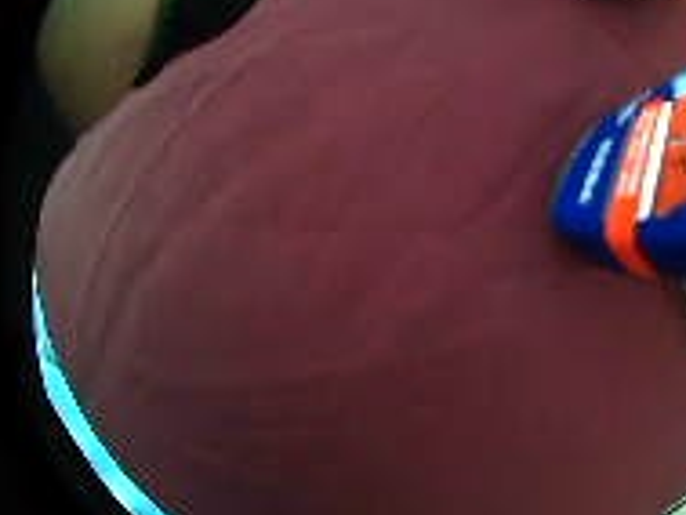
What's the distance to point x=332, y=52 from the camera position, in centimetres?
8.9 cm.
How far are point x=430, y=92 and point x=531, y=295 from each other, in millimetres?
85 mm.
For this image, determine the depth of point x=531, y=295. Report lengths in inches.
3.3 in.
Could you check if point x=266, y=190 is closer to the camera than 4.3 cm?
No.
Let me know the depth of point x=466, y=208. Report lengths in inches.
3.3 in.
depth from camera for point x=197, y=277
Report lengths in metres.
0.097 m.
